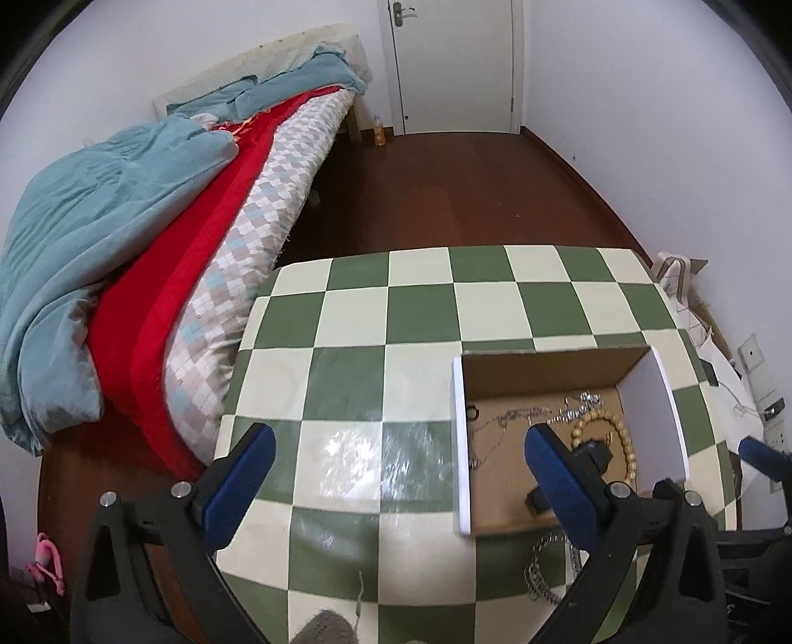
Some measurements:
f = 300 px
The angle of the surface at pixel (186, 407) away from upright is 44°.
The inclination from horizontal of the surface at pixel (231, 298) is 54°.
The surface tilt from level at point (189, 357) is 31°.
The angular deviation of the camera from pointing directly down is 38°.
